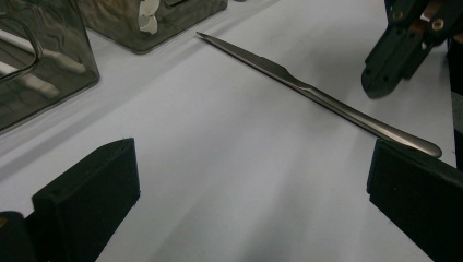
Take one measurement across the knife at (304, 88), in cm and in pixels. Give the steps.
Real span ≈ 23.5 cm
Endpoints: (197, 33), (439, 157)
Span in pixels = √((439 − 197)² + (157 − 33)²) = 272 px
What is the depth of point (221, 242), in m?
0.123
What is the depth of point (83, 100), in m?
0.171
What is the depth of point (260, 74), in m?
0.218
